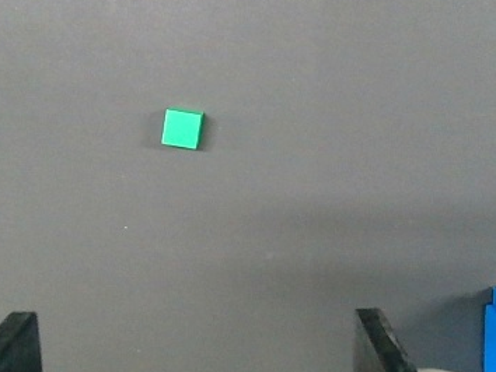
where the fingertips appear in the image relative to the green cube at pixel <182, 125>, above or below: below
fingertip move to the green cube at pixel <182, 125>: left by 4.1cm, then up by 4.5cm, then forward by 38.8cm
